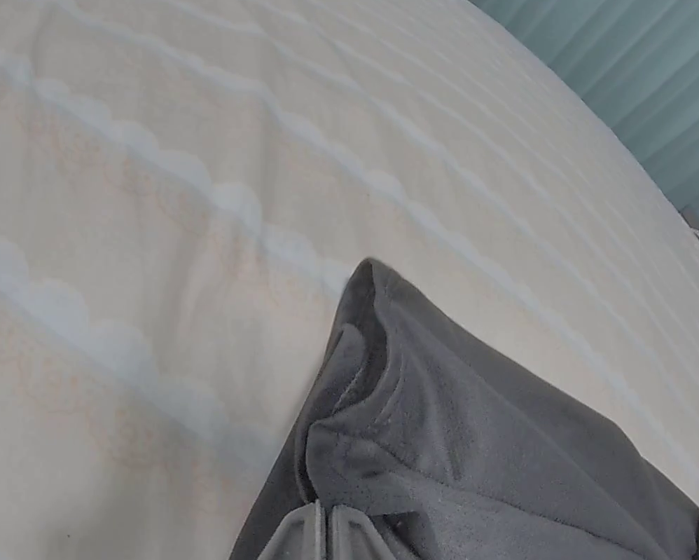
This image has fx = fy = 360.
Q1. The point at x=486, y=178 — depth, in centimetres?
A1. 27.7

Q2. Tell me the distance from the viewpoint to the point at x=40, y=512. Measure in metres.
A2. 0.066

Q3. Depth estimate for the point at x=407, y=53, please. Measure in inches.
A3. 13.8

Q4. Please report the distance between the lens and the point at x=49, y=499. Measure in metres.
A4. 0.070

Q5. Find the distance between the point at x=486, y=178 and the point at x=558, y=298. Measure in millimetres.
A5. 107

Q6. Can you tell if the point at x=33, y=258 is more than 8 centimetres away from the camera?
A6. Yes.

